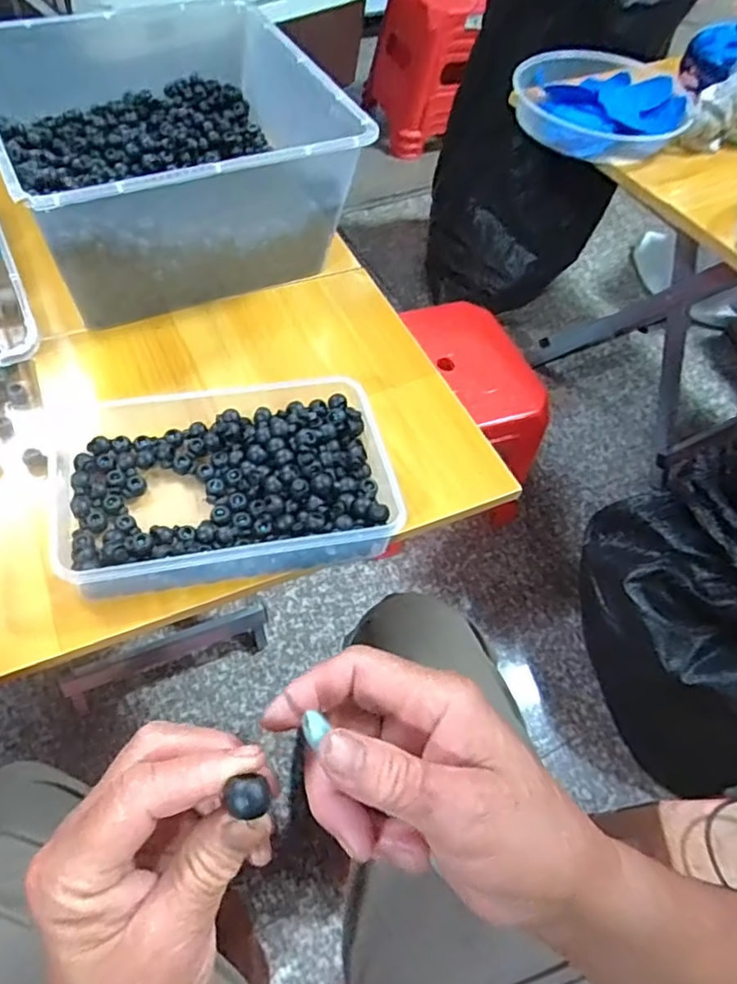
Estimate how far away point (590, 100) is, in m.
0.792
